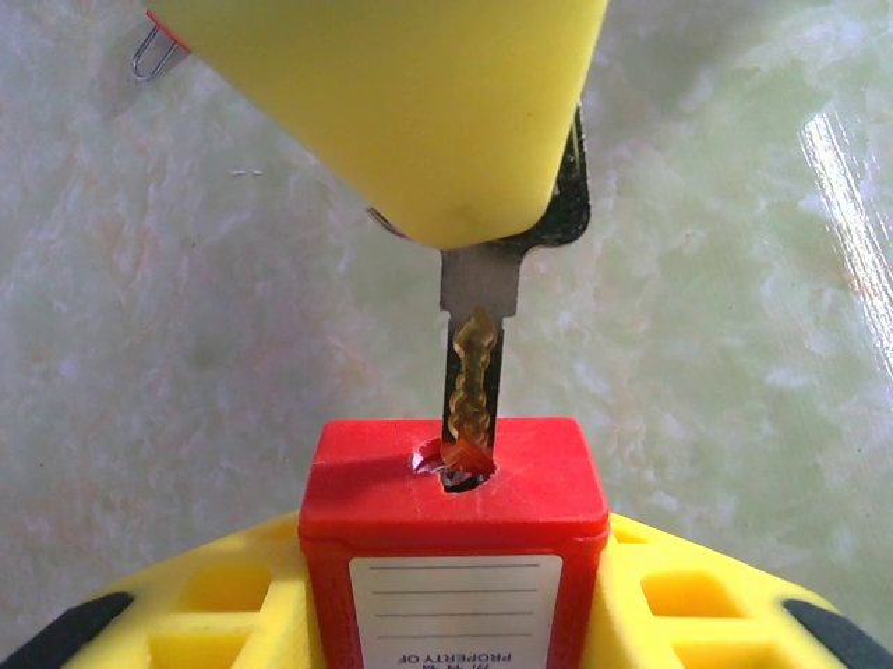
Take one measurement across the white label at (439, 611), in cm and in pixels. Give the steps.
True size ≈ 2.6 cm
Edges: (356, 611), (553, 611)
Size in pixels = 553 − 356 = 197 px
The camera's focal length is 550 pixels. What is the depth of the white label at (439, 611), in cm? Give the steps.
Distance from the camera = focal length × true size ÷ size in pixels = 550 × 2.6 ÷ 197 = 7.3 cm
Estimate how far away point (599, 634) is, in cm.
6.6
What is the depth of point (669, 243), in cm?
29.2
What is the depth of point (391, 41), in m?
0.039
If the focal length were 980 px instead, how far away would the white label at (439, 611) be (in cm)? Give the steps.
Distance from the camera = focal length × true size ÷ size in pixels = 980 × 2.6 ÷ 197 = 12.9 cm
